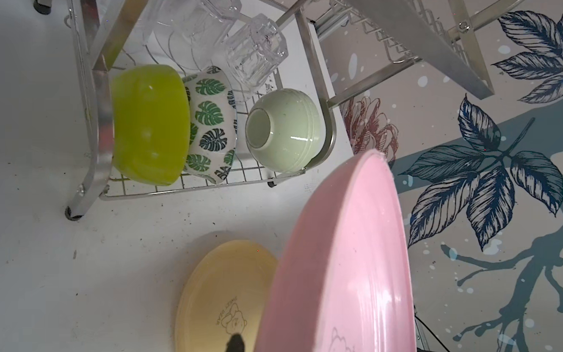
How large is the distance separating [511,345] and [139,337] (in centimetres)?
81.3

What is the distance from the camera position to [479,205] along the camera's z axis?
27.32 inches

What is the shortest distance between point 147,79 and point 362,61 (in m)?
0.722

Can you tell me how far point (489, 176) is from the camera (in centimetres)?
67.6

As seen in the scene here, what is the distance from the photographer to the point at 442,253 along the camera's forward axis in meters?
0.757

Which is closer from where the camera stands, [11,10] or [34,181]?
[34,181]

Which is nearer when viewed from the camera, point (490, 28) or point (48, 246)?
point (48, 246)

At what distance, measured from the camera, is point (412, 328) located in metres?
0.227

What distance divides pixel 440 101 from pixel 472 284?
1.388 feet

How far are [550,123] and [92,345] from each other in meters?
0.829

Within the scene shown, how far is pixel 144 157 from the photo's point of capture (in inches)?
9.31

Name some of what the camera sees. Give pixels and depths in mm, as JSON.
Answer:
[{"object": "tan plate", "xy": [221, 309], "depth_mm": 370}]

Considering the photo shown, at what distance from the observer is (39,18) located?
30.9 centimetres

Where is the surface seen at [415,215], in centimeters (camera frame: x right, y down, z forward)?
(35.4, 10.0, 78.8)

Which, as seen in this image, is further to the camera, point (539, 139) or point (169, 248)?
point (539, 139)

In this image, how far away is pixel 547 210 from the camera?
622 mm

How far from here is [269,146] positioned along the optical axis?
38.1 centimetres

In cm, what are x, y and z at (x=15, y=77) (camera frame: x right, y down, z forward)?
(-27.7, -9.6, 27.8)
